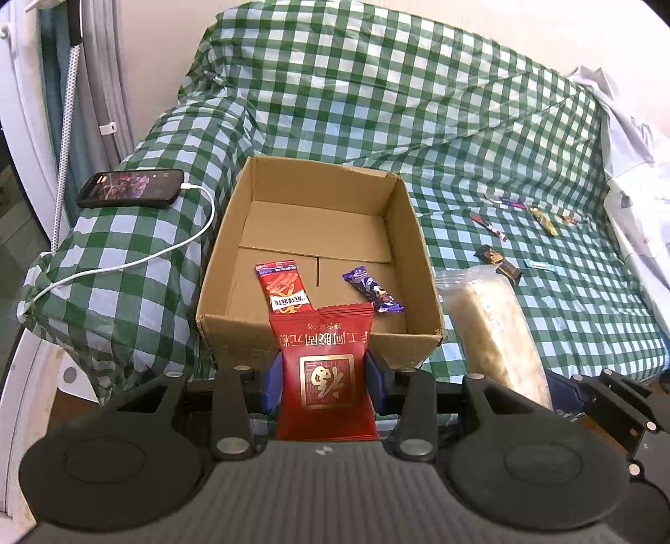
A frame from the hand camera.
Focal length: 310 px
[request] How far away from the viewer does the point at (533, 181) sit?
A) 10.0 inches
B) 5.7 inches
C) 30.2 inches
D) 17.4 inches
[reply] C
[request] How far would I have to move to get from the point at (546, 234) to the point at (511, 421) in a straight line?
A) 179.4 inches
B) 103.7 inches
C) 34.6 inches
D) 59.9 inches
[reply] C
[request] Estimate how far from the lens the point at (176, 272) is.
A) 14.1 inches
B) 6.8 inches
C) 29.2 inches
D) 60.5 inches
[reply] A
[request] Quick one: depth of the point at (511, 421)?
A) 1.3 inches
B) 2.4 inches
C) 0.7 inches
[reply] B
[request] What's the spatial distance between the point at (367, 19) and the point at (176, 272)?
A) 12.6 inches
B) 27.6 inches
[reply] B
